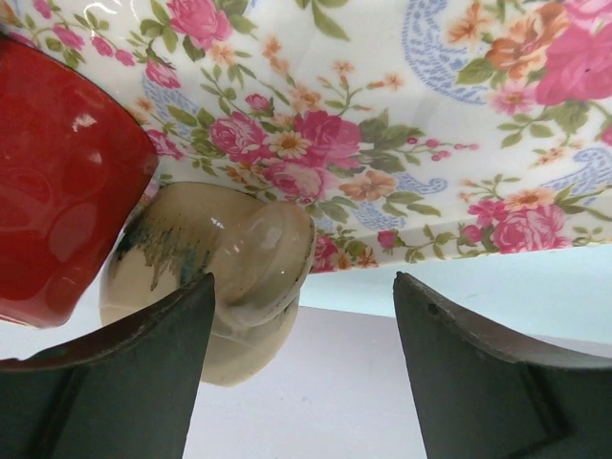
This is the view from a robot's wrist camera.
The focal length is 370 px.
how far from the red mug are the gripper tips right now
Measure in m. Format: JSON
=> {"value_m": 0.094}
Find the left/right offset of the floral tray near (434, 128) relative to the tips of the gripper. Measure in m. Format: JSON Positive means right.
=> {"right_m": 0.045}
